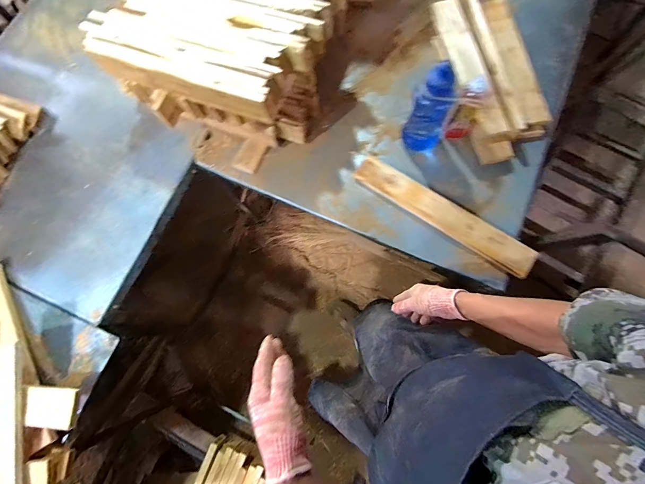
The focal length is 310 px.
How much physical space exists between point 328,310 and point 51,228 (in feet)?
3.385

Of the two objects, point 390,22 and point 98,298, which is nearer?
point 98,298

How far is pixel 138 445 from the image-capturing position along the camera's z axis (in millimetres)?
1132

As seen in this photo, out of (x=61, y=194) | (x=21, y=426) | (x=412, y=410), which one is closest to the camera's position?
(x=412, y=410)

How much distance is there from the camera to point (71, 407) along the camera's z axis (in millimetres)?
687

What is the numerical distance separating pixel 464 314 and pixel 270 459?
40.2 cm

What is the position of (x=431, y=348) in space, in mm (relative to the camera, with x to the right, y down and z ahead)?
(206, 202, 592)

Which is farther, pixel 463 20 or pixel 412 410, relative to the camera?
pixel 463 20

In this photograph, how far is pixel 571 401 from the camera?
0.794 feet

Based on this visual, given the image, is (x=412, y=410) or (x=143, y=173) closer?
(x=412, y=410)

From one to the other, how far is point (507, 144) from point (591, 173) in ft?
2.844

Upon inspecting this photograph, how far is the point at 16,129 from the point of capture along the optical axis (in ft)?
3.179

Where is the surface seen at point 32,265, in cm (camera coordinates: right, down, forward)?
(-80.9, 6.6, 87.4)

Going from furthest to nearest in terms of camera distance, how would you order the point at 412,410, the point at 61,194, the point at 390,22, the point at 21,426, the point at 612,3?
1. the point at 612,3
2. the point at 390,22
3. the point at 61,194
4. the point at 21,426
5. the point at 412,410

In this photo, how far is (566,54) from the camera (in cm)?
89.7

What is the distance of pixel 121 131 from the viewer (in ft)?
3.172

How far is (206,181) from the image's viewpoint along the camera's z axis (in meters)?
1.394

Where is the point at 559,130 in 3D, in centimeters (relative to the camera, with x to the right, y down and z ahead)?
(108.3, -51.2, 143.2)

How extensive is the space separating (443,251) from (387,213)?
6.98 inches

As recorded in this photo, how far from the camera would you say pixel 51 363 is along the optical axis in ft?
2.582

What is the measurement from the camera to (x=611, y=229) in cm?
145.0

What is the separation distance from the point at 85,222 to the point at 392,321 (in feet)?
2.908

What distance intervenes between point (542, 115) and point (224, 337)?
1.436 metres
